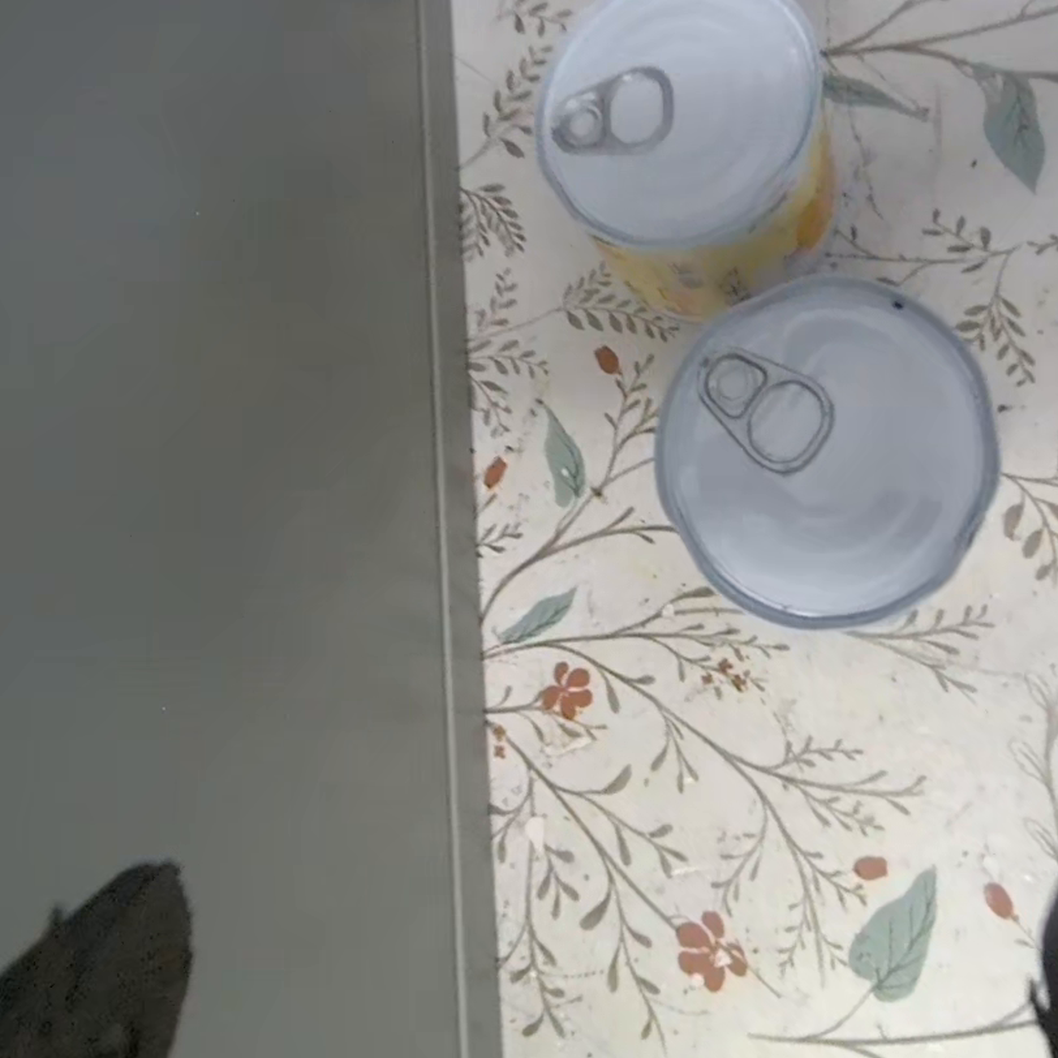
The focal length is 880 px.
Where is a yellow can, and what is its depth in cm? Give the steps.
Pixel: (680, 103)
Endpoints: (558, 196), (820, 74)
Size in pixels = √((820 − 558)² + (196 − 74)²) = 289 px
Actual size ≈ 7.1 cm
Depth = focal length × actual size / size in pixels = 880 × 7.1 / 289 = 21.6 cm
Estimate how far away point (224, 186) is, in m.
0.200
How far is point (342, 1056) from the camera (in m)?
0.198
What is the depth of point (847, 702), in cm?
24.1
